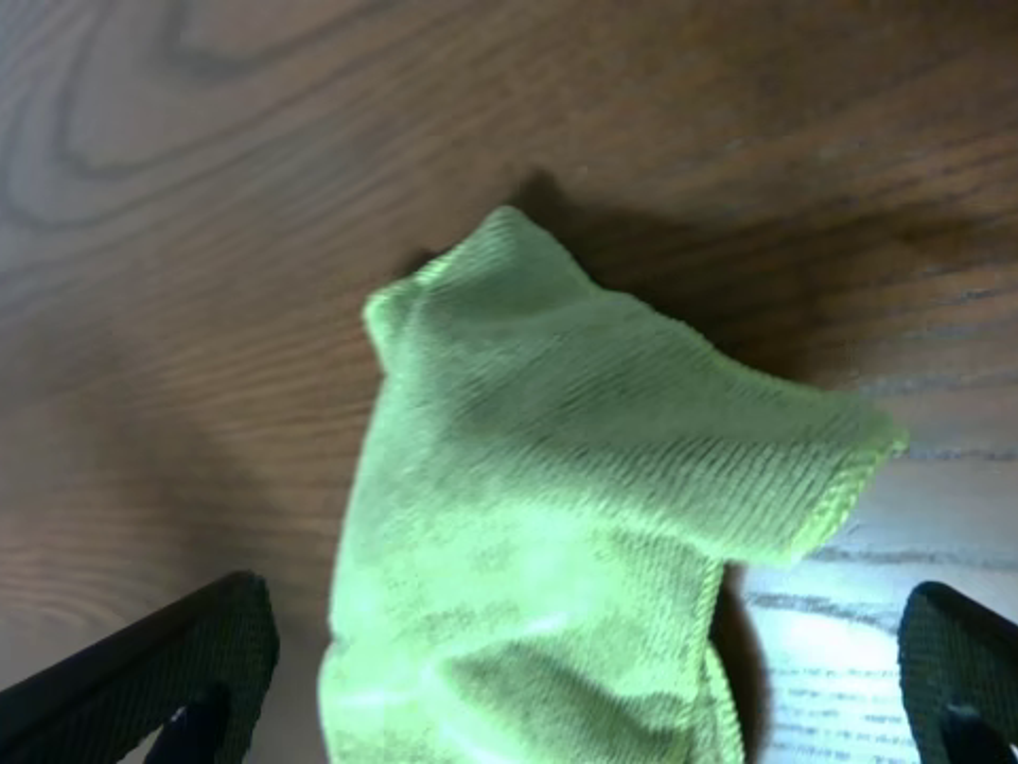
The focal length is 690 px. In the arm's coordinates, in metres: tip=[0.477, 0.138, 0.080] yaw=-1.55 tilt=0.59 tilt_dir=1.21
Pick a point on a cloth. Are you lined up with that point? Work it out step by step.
Cloth: pixel (594, 463)
Spot straight below the gripper: (678, 542)
Gap right in the image ≈ -0.019 m
Gap up in the image ≈ 0.010 m
Image right, in the arm's axes = (cos(yaw), sin(yaw)) = (cos(-1.55), sin(-1.55)) = (0.021, -1.000)
Image up, in the arm's axes = (-sin(yaw), cos(yaw)) = (1.000, 0.021)
Move = gap right × image right + gap up × image up = -0.019 × (0.021, -1.000) + 0.010 × (1.000, 0.021) = (0.010, 0.019) m
New position = tip + move = (0.477, 0.138) + (0.010, 0.019) = (0.487, 0.157) m
Distance to move = √(0.010² + 0.019²) = 0.021 m
Lined up (within 0.02 m)? 0.021 ≥ 0.02, so no
